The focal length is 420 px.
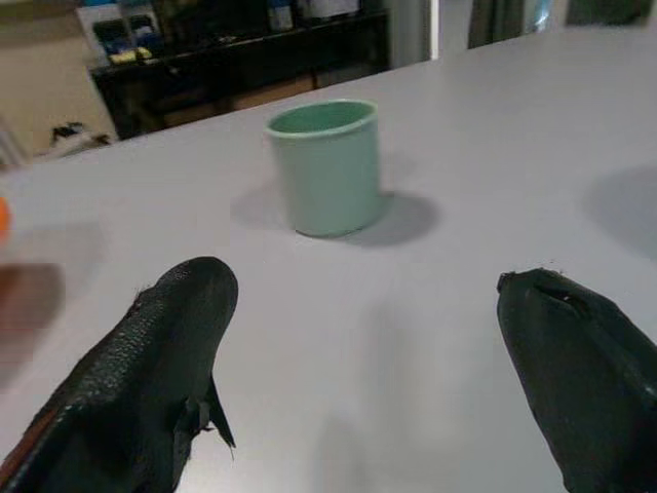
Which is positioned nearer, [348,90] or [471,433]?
[471,433]

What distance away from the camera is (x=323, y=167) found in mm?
269

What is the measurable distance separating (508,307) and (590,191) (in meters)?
0.275

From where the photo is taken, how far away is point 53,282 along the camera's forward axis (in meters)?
0.315

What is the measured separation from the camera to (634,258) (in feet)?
0.808

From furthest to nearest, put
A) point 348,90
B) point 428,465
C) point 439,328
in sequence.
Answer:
point 348,90, point 439,328, point 428,465

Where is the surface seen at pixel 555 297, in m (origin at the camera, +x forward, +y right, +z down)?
(0.080, 0.043, 0.009)

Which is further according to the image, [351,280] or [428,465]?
[351,280]

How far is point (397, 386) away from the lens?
19.5cm

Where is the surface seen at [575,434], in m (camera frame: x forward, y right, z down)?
(0.075, 0.044, 0.033)

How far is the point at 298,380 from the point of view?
0.676 feet

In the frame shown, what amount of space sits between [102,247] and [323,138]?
220mm

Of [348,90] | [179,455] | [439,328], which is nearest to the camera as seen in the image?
[179,455]

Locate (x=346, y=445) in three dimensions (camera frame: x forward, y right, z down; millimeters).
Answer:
(176, 6, 82)

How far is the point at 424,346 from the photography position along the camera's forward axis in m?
0.212

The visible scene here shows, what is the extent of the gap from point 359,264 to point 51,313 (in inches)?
8.30

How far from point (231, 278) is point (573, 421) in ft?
0.248

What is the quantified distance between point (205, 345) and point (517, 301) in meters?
0.066

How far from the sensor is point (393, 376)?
0.200m

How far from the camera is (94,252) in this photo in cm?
34.5

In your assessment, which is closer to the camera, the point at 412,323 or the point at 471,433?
the point at 471,433

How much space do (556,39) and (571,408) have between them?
2.934 feet

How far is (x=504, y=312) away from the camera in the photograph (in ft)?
0.325
